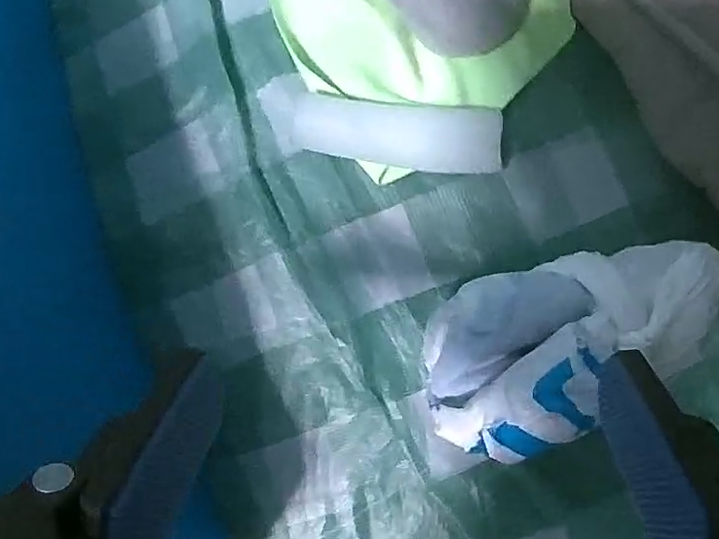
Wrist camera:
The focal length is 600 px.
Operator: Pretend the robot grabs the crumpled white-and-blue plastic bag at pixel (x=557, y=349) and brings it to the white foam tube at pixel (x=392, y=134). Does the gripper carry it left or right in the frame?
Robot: left
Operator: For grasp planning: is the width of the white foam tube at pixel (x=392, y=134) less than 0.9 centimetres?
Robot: nope
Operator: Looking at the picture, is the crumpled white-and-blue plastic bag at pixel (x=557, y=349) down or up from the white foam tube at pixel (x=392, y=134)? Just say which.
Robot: down
